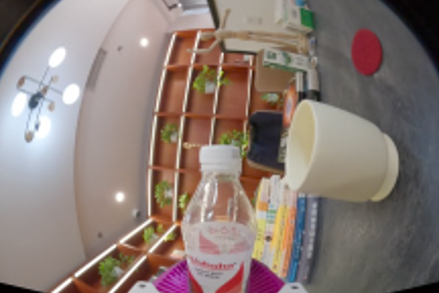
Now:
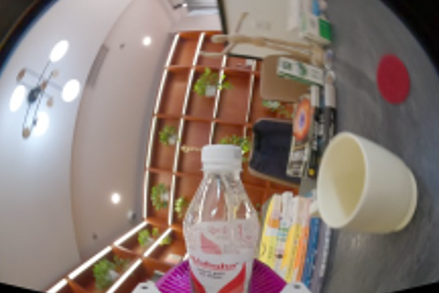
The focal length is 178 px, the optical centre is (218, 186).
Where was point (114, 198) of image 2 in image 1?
[118, 197]
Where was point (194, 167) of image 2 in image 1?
[196, 164]
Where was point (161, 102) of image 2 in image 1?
[161, 101]
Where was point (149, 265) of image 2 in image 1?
[154, 261]
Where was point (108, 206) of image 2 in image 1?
[113, 205]
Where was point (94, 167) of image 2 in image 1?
[97, 167]
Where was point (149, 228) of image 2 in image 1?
[154, 225]
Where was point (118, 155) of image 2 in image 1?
[121, 154]
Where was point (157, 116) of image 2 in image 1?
[158, 115]
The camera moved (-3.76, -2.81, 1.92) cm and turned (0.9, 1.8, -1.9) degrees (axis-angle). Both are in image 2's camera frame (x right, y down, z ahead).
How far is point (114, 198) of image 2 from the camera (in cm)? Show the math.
Match in image 1: (118, 197)
Lens distortion: too large to triangulate
Estimated depth ≈ 202.6 cm
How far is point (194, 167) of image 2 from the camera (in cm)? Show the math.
Match in image 1: (196, 164)
Lens distortion: small
With the camera's turn undone = (196, 164) rotated by (-0.9, -1.8, 1.9) degrees = (191, 166)
Disparity in x = 191 − 194 = -3 px, too small to triangulate
Estimated depth ≈ 250.9 cm
